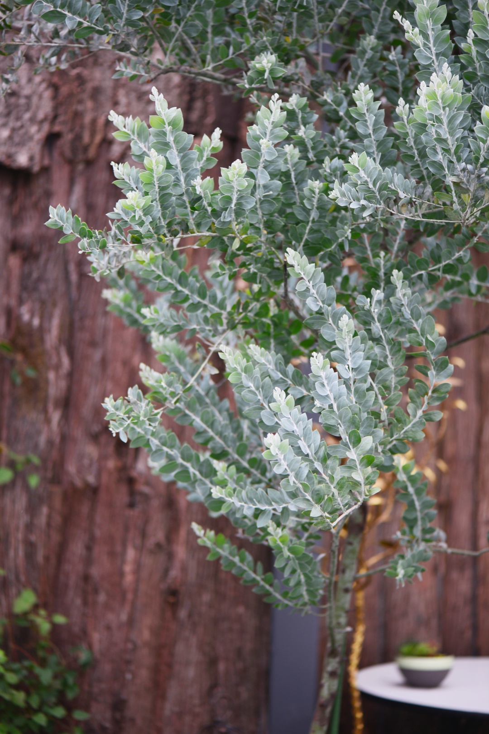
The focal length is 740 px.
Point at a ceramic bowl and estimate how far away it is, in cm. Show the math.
Position in the image: (425, 669)
Edges: (400, 670), (452, 667)
Span in the image = √((452 − 400)² + (670 − 667)²) = 52 px
Actual span ≈ 13.5 cm
Depth = focal length × actual span / span in the image = 740 × 13.5 / 52 = 192.1 cm
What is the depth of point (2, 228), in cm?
215.3
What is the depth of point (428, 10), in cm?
123.4
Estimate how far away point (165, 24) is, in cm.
147.0
